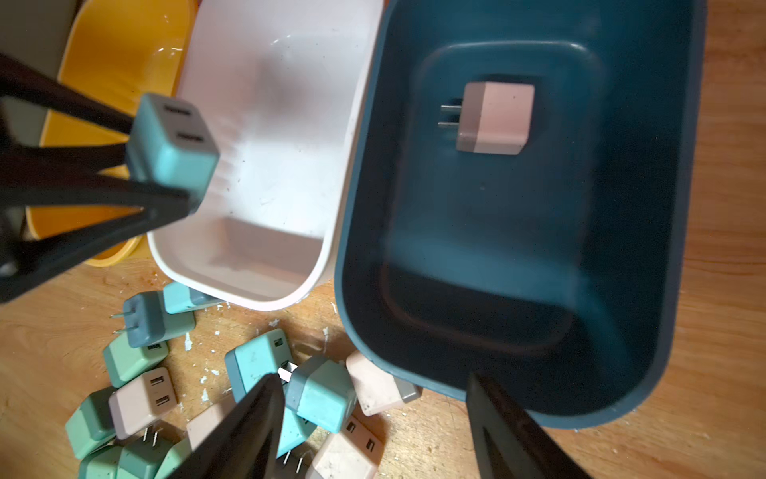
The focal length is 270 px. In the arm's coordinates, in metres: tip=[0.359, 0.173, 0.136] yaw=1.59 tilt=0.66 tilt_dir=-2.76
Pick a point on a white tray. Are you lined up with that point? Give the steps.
White tray: at (275, 72)
Spot straight below the gripper: (416, 329)
Gap right in the picture ≈ -0.140 m
Gap up in the picture ≈ 0.229 m
Picture right, in the arm's axes = (cos(yaw), sin(yaw)) = (cos(1.59), sin(1.59)) = (-0.019, 1.000)
Picture up, in the arm's axes = (-sin(yaw), cos(yaw)) = (-1.000, -0.019)
Move = gap right * picture right + gap up * picture up = -0.140 * (-0.019, 1.000) + 0.229 * (-1.000, -0.019) = (-0.226, -0.144) m
New position = tip + move = (0.359, 0.173) + (-0.226, -0.144) = (0.133, 0.029) m
Distance to move = sqrt((-0.226)^2 + (-0.144)^2) = 0.268 m
Lined up (within 0.02 m)? 0.268 >= 0.02, so no
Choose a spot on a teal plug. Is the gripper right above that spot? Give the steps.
Teal plug: at (171, 148)
Spot straight below the gripper: (416, 329)
Gap right in the picture ≈ -0.093 m
Gap up in the picture ≈ 0.089 m
Picture right, in the arm's axes = (cos(yaw), sin(yaw)) = (cos(1.59), sin(1.59)) = (-0.019, 1.000)
Picture up, in the arm's axes = (-sin(yaw), cos(yaw)) = (-1.000, -0.019)
Move = gap right * picture right + gap up * picture up = -0.093 * (-0.019, 1.000) + 0.089 * (-1.000, -0.019) = (-0.087, -0.095) m
New position = tip + move = (0.359, 0.173) + (-0.087, -0.095) = (0.272, 0.078) m
Distance to move = sqrt((-0.087)^2 + (-0.095)^2) = 0.129 m
Lined up (within 0.02 m)? 0.129 >= 0.02, so no
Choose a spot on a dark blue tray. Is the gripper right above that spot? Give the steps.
Dark blue tray: at (509, 263)
Spot straight below the gripper: (416, 329)
Gap right in the picture ≈ 0.068 m
Gap up in the picture ≈ 0.046 m
Picture right, in the arm's axes = (cos(yaw), sin(yaw)) = (cos(1.59), sin(1.59)) = (-0.019, 1.000)
Picture up, in the arm's axes = (-sin(yaw), cos(yaw)) = (-1.000, -0.019)
Move = gap right * picture right + gap up * picture up = 0.068 * (-0.019, 1.000) + 0.046 * (-1.000, -0.019) = (-0.047, 0.067) m
New position = tip + move = (0.359, 0.173) + (-0.047, 0.067) = (0.312, 0.240) m
Distance to move = sqrt((-0.047)^2 + 0.067^2) = 0.082 m
Lined up (within 0.02 m)? 0.082 >= 0.02, so no
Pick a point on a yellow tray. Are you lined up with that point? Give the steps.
Yellow tray: at (129, 38)
Spot straight below the gripper: (416, 329)
Gap right in the picture ≈ -0.313 m
Gap up in the picture ≈ 0.282 m
Picture right, in the arm's axes = (cos(yaw), sin(yaw)) = (cos(1.59), sin(1.59)) = (-0.019, 1.000)
Picture up, in the arm's axes = (-sin(yaw), cos(yaw)) = (-1.000, -0.019)
Move = gap right * picture right + gap up * picture up = -0.313 * (-0.019, 1.000) + 0.282 * (-1.000, -0.019) = (-0.276, -0.318) m
New position = tip + move = (0.359, 0.173) + (-0.276, -0.318) = (0.083, -0.145) m
Distance to move = sqrt((-0.276)^2 + (-0.318)^2) = 0.421 m
Lined up (within 0.02 m)? 0.421 >= 0.02, so no
